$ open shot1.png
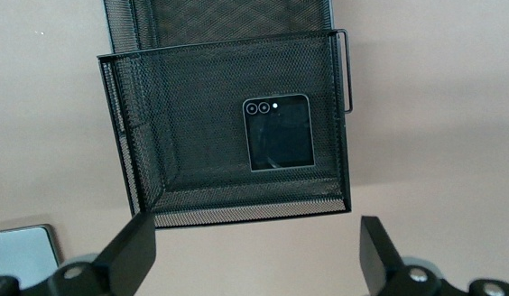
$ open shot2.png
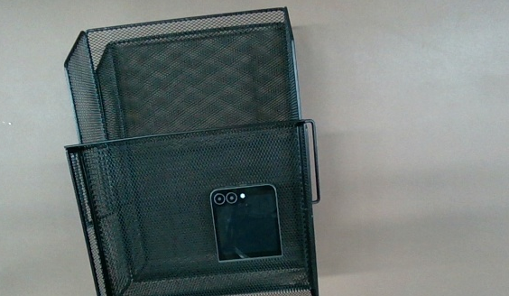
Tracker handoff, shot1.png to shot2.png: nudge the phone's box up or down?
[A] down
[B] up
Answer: [A]
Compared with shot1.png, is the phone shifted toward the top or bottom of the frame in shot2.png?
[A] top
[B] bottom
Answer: [B]
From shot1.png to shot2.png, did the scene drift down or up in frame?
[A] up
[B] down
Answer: [B]
